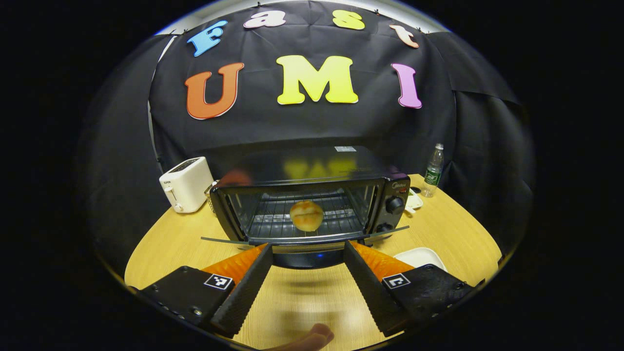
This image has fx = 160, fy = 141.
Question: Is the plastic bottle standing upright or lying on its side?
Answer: Standing upright

Question: How much farther off is the round golden bun near 306,215 than the spot at 238,265?
Answer: 19.4 centimeters.

Question: Judging by depth only, is the black electric oven near 312,165 nearer to the viewer than the white toaster near 187,184?
Answer: Yep.

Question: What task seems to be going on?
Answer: Moving a bun in or out of an oven

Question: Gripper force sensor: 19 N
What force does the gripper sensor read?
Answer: 19 N

Question: Farther one, the spot at 213,194 or the spot near 419,254?
Answer: The spot near 419,254.

Question: What's the camera depth reading for the spot at 221,223?
Answer: 22.9 centimeters.

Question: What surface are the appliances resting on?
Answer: They are on a light wooden table.

